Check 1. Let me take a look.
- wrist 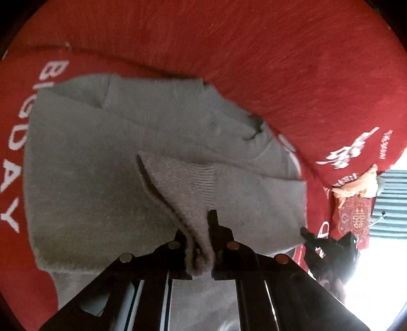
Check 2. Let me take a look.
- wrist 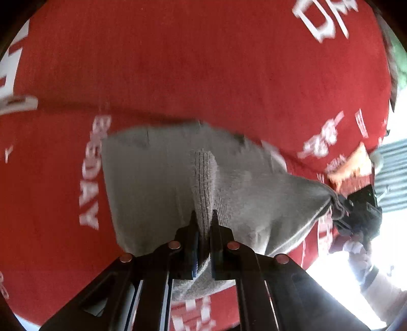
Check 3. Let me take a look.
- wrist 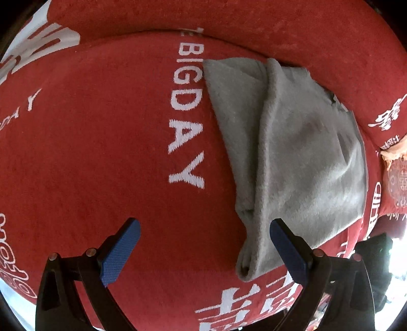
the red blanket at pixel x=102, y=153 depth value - 14 cm
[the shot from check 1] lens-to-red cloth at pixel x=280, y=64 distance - 13 cm
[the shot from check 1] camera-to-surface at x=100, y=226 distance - 11 cm
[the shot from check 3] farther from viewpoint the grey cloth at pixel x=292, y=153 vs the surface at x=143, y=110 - The grey cloth at pixel x=292, y=153
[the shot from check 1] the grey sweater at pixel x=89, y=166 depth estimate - 11 cm
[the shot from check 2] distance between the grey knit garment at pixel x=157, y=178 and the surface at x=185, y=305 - 24 cm
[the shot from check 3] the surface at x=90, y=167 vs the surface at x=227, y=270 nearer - The surface at x=90, y=167
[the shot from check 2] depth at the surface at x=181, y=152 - 28 cm
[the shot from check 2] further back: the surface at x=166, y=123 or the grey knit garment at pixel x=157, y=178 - The surface at x=166, y=123
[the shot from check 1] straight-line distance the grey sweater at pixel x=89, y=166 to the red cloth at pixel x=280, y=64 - 23 cm
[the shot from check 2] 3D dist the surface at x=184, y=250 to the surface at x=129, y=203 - 18 cm
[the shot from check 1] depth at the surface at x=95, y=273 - 10 cm
